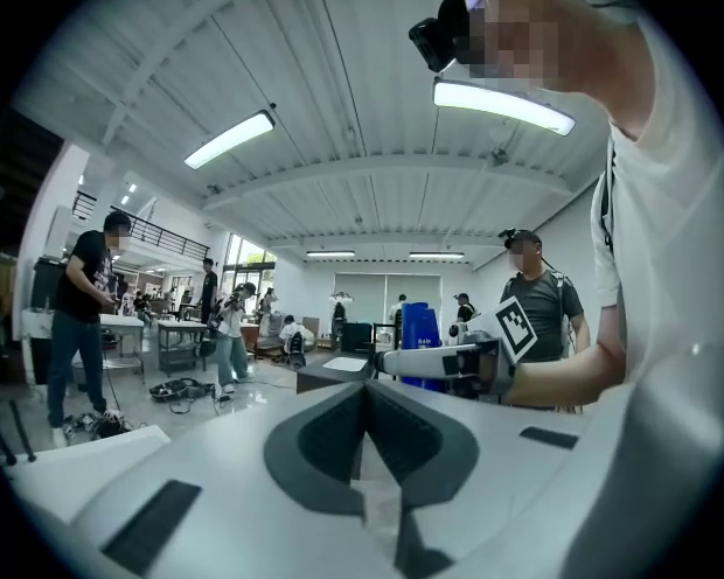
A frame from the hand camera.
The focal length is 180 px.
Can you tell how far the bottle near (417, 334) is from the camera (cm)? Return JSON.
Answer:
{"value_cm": 19.7}
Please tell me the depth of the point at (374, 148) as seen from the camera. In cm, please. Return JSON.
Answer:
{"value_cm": 164.3}
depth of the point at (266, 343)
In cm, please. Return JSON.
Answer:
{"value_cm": 423.2}
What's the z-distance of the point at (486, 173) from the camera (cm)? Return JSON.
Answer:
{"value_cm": 148.6}
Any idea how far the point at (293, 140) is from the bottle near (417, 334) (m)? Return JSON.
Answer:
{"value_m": 2.286}
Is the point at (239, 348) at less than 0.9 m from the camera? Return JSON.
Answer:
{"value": false}
